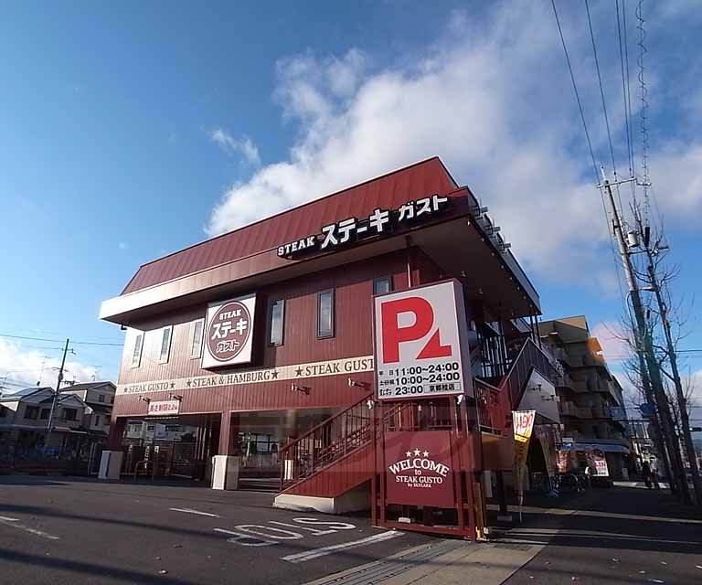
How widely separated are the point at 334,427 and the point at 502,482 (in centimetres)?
581

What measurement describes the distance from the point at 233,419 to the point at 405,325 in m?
9.09

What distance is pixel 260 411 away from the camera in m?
15.0

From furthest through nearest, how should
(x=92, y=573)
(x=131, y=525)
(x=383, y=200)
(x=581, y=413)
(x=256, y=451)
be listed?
(x=581, y=413) > (x=256, y=451) > (x=383, y=200) > (x=131, y=525) > (x=92, y=573)

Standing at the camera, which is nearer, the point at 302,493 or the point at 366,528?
the point at 366,528

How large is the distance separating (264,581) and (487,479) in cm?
1081

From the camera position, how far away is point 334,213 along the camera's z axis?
1455 cm

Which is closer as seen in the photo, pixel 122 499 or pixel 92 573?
pixel 92 573

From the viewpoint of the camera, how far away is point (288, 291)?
15477 millimetres

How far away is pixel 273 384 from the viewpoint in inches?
578

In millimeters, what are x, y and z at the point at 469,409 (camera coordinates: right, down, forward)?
(2223, 2188, 8367)

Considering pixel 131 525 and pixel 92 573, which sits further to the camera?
pixel 131 525

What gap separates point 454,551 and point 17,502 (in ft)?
28.3

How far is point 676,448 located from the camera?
15805 mm

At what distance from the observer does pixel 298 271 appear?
1493 cm

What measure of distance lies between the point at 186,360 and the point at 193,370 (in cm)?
72

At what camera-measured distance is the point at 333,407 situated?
1313 cm

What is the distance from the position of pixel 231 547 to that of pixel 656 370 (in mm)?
13585

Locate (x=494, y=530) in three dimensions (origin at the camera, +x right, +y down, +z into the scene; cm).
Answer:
(281, 468, 875)

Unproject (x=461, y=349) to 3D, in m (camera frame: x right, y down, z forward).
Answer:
(2.06, 1.07, 8.33)

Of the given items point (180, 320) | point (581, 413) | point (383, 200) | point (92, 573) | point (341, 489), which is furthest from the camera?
point (581, 413)

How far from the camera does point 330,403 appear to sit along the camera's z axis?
43.1 ft

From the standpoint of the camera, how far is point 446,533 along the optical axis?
7848mm
